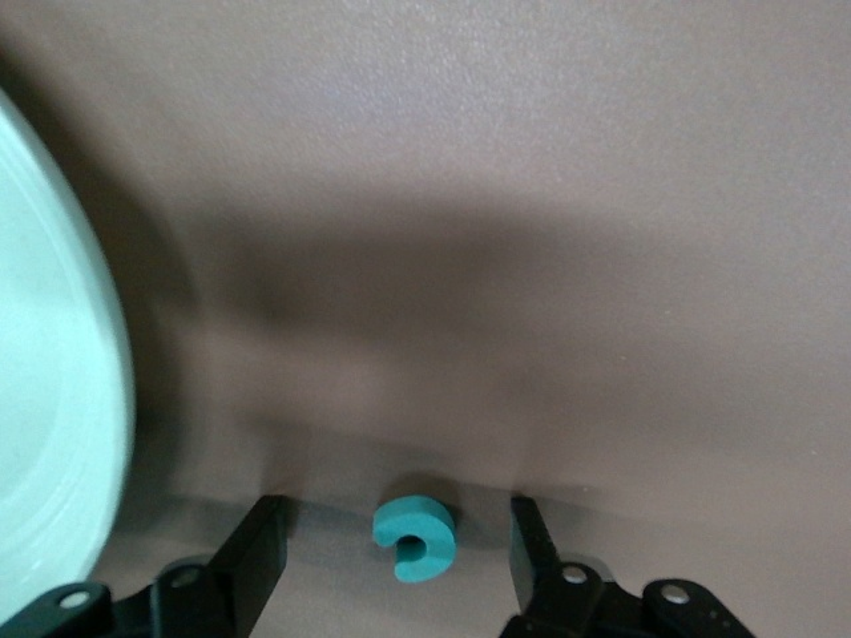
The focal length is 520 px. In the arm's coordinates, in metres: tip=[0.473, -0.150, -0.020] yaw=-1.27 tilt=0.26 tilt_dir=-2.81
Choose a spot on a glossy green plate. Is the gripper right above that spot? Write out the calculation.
Glossy green plate: pixel (67, 378)
Spot straight below the gripper: (397, 519)
Gap right in the image ≈ -0.077 m
Gap up in the image ≈ 0.061 m
Image right, in the arm's axes = (cos(yaw), sin(yaw)) = (cos(-1.27), sin(-1.27)) = (0.296, -0.955)
Image up, in the arm's axes = (-sin(yaw), cos(yaw)) = (0.955, 0.296)
Move = gap right × image right + gap up × image up = -0.077 × (0.296, -0.955) + 0.061 × (0.955, 0.296) = (0.035, 0.092) m
New position = tip + move = (0.473, -0.150) + (0.035, 0.092) = (0.508, -0.058) m
Distance to move = √(0.035² + 0.092²) = 0.098 m
Lined up (within 0.02 m)? 0.098 ≥ 0.02, so no
